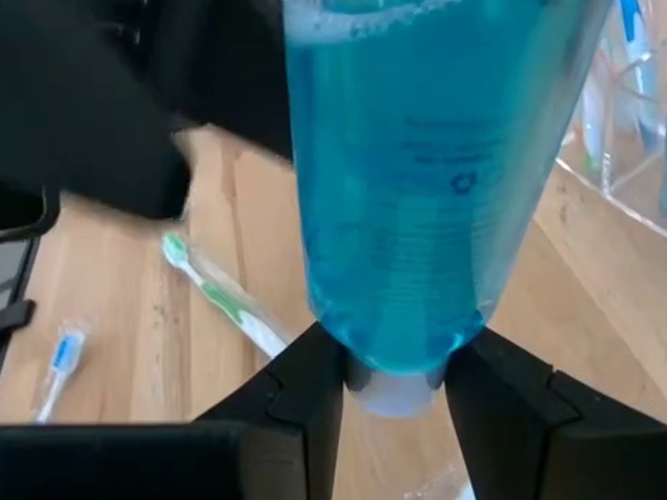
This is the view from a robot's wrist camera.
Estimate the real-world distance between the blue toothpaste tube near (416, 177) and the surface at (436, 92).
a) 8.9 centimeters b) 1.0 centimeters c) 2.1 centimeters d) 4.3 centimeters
b

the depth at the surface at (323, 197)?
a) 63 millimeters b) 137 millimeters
a

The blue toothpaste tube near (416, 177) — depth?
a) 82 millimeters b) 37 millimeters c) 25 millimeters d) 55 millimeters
d

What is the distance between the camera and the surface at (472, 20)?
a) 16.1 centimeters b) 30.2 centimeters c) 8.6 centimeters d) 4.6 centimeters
d

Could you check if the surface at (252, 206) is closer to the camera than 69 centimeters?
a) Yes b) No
a

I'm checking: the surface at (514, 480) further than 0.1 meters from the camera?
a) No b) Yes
a

